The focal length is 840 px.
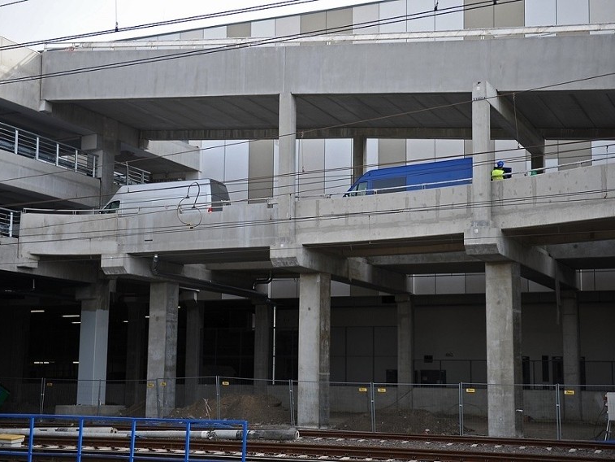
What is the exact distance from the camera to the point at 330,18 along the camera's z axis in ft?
163

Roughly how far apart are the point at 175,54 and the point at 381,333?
22.9 meters

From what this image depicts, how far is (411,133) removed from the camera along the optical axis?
126 feet

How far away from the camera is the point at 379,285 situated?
133 feet

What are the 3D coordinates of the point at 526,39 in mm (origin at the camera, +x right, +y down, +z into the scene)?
(7769, -6776, 29810)

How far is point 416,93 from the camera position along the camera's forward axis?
3123cm

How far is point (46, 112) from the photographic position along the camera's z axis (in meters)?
36.8

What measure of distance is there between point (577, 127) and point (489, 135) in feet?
26.0

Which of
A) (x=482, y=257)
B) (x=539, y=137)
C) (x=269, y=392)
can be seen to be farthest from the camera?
(x=269, y=392)

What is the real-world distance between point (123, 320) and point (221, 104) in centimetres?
2763

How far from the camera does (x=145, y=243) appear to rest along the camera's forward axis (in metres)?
35.1

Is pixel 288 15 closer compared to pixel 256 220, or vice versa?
pixel 256 220

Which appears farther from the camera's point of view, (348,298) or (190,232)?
(348,298)

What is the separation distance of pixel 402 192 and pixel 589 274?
16956 millimetres

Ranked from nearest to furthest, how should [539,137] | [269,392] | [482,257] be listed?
[482,257] → [539,137] → [269,392]

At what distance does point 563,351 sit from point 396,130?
13.9 metres

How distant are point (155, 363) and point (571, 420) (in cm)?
1916

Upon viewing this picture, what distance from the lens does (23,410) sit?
4266 centimetres

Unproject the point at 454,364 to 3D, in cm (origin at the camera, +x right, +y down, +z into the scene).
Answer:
(833, 757, 4771)

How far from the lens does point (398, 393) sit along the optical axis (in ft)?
140

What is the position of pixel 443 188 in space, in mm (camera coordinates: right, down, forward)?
(4809, -1503, 29667)

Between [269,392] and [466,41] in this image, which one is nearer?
[466,41]

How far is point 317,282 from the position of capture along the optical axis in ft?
111
